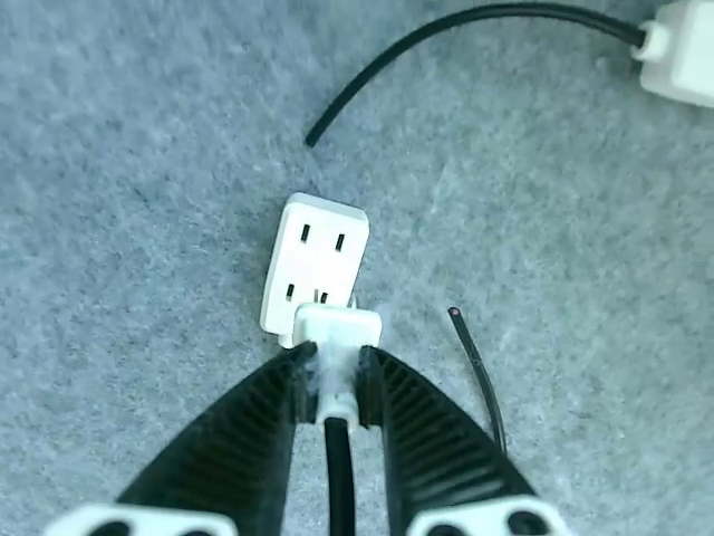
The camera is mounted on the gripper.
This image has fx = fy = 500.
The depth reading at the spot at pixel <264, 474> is 88 millimeters.
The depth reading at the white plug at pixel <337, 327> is 134 millimeters.
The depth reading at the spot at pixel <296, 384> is 115 millimeters.
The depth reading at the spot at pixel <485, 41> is 175 millimeters.
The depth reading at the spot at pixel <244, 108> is 174 millimeters.
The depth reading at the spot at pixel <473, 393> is 212 millimeters.
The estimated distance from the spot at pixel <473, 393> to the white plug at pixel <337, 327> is 101 millimeters.
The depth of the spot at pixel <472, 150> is 185 millimeters.
